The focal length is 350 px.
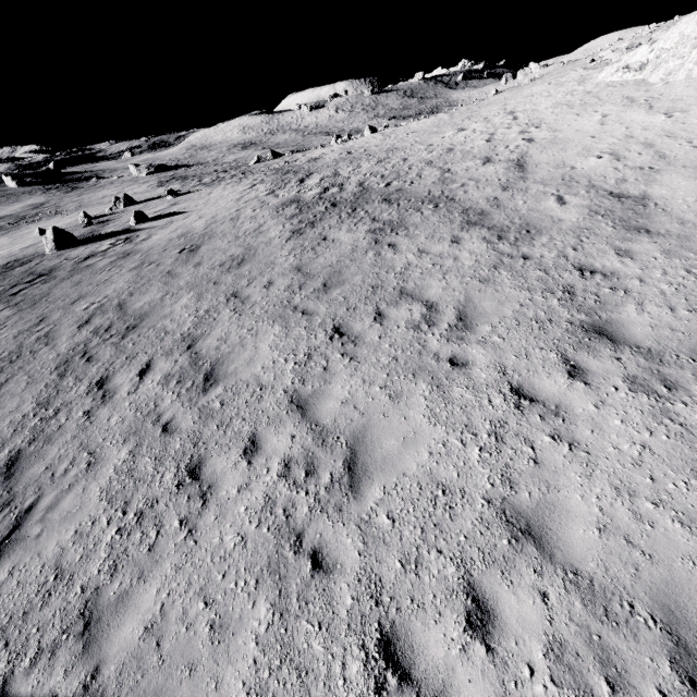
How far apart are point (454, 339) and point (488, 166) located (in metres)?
12.0

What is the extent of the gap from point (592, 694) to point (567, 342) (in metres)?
5.02

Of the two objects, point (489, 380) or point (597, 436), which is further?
point (489, 380)

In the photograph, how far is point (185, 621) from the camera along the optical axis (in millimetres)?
4441

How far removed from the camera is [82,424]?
743 cm

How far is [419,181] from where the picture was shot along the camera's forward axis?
16.1m

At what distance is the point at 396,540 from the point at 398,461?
116 centimetres

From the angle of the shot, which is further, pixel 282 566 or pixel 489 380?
pixel 489 380

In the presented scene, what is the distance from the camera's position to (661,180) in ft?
33.2

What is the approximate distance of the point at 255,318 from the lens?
9297 millimetres

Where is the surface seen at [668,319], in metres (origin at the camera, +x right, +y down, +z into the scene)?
(5.88, -0.53, 6.41)

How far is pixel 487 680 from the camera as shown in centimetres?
355

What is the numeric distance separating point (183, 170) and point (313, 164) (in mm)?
50467

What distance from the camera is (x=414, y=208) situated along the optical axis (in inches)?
525

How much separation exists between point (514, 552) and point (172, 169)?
294 feet

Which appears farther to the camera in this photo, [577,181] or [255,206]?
[255,206]

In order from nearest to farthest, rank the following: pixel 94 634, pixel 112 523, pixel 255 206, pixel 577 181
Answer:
1. pixel 94 634
2. pixel 112 523
3. pixel 577 181
4. pixel 255 206

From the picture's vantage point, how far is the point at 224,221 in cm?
1738

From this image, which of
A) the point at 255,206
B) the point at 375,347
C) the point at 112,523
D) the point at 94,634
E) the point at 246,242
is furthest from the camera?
the point at 255,206

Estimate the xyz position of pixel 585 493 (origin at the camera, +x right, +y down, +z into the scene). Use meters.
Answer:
(3.12, 1.92, 4.60)

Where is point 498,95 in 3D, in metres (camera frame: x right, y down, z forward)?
(13.13, -22.21, 30.56)

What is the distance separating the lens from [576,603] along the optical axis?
12.6 ft

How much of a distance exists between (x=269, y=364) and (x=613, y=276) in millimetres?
7825
